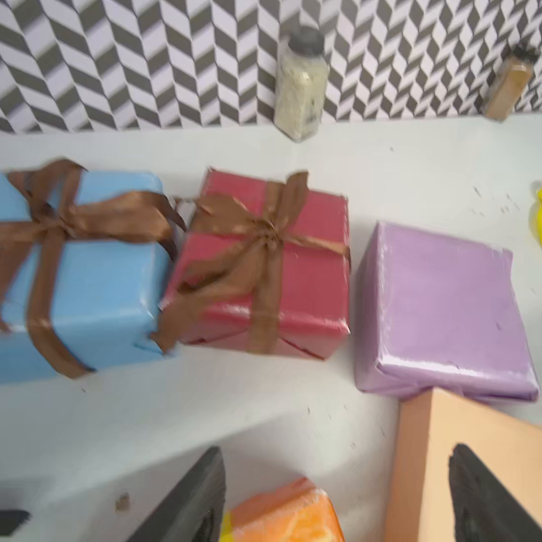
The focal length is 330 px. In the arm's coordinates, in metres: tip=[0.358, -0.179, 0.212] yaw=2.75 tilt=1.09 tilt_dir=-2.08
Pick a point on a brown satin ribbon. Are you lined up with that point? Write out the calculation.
Brown satin ribbon: pixel (49, 222)
Spot straight below the gripper: (259, 484)
Offset right in the picture ≈ -0.169 m
Offset up in the picture ≈ 0.145 m
Picture right, in the arm's axes = (cos(yaw), sin(yaw)) = (cos(2.75), sin(2.75)) = (-0.924, 0.382)
Picture up, in the arm's axes = (-sin(yaw), cos(yaw)) = (-0.382, -0.924)
Move = offset right * picture right + offset up * picture up = -0.169 * (-0.924, 0.382) + 0.145 * (-0.382, -0.924) = (0.101, -0.199) m
New position = tip + move = (0.358, -0.179) + (0.101, -0.199) = (0.459, -0.378) m
Length of the move = sqrt(0.101^2 + (-0.199)^2) = 0.223 m
Lined up (within 0.02 m)? 0.223 >= 0.02, so no
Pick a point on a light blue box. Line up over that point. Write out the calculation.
Light blue box: pixel (105, 284)
Spot straight below the gripper: (259, 484)
Offset right in the picture ≈ -0.122 m
Offset up in the picture ≈ 0.106 m
Picture right, in the arm's axes = (cos(yaw), sin(yaw)) = (cos(2.75), sin(2.75)) = (-0.924, 0.382)
Picture up, in the arm's axes = (-sin(yaw), cos(yaw)) = (-0.382, -0.924)
Move = offset right * picture right + offset up * picture up = -0.122 * (-0.924, 0.382) + 0.106 * (-0.382, -0.924) = (0.072, -0.145) m
New position = tip + move = (0.358, -0.179) + (0.072, -0.145) = (0.430, -0.324) m
Length of the move = sqrt(0.072^2 + (-0.145)^2) = 0.162 m
Lined up before moving (within 0.02 m)? 0.162 >= 0.02, so no
